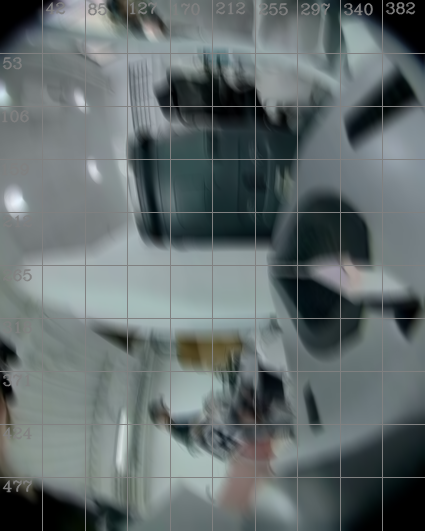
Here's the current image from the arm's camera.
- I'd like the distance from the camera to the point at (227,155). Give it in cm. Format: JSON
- {"value_cm": 41.9}
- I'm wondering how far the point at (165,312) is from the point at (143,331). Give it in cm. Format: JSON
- {"value_cm": 117.8}
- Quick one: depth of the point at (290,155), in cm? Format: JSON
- {"value_cm": 40.4}
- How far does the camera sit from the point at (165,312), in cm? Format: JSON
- {"value_cm": 43.2}
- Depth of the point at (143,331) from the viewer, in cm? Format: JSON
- {"value_cm": 126.6}
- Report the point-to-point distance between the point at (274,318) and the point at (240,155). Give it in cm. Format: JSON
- {"value_cm": 66.3}
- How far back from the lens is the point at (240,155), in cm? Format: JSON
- {"value_cm": 41.8}
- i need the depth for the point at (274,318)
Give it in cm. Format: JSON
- {"value_cm": 49.3}
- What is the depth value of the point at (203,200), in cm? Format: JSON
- {"value_cm": 49.8}
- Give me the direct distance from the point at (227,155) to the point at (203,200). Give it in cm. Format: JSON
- {"value_cm": 20.2}
